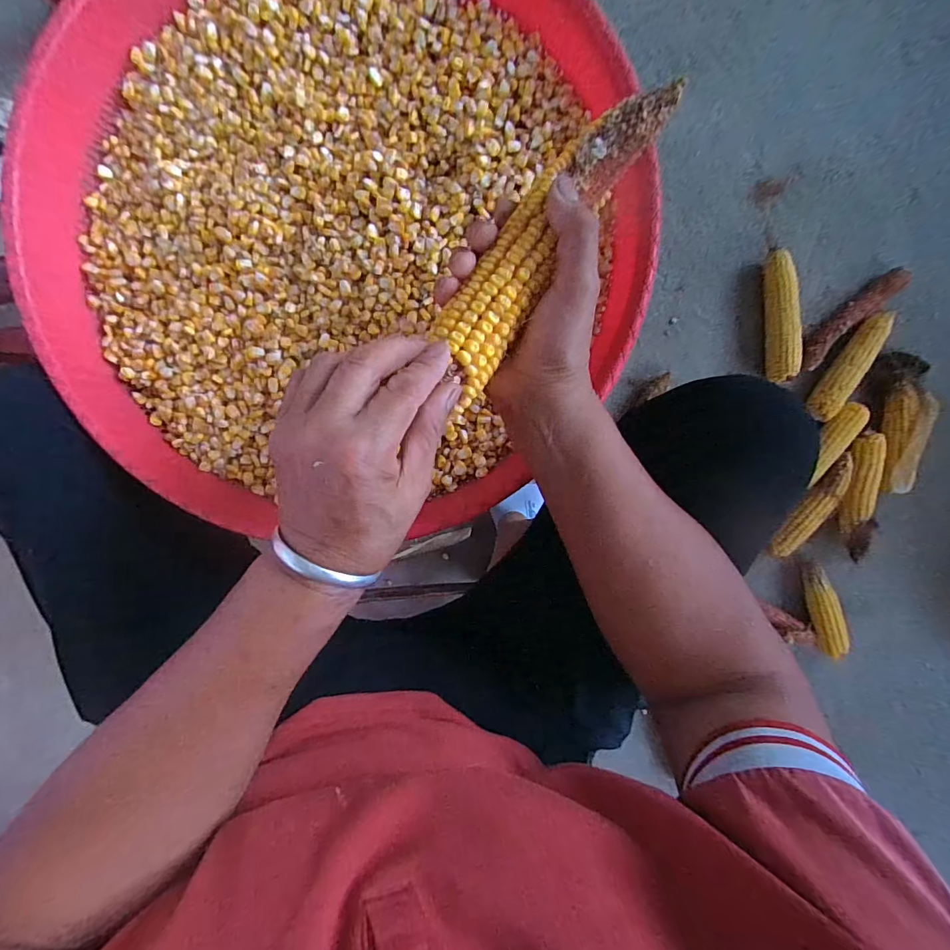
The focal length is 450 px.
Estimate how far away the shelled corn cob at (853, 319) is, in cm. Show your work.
Endpoints: (801, 370), (909, 271)
True span ≈ 23.7 cm
Span in the image = √((909 - 801)² + (370 - 271)²) = 147 px
Depth = focal length · true span / span in the image = 450 · 23.7 / 147 = 72.6 cm
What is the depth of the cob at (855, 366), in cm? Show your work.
Endpoints: (891, 312), (814, 418)
True span ≈ 20.8 cm
Span in the image = √((891 - 814)² + (418 - 312)²) = 131 px
Depth = focal length · true span / span in the image = 450 · 20.8 / 131 = 71.5 cm
